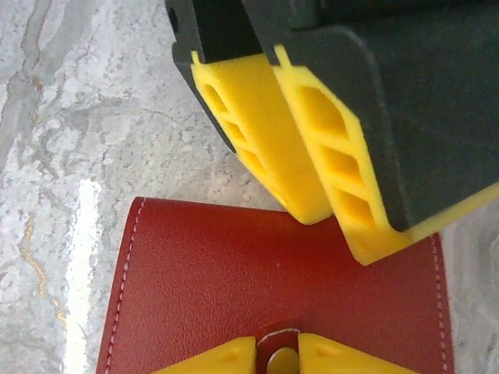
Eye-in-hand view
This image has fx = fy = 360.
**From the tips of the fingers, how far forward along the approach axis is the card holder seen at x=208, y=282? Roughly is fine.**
around 2 centimetres

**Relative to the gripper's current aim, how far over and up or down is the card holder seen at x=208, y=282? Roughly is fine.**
2 centimetres to the left, then 1 centimetre up

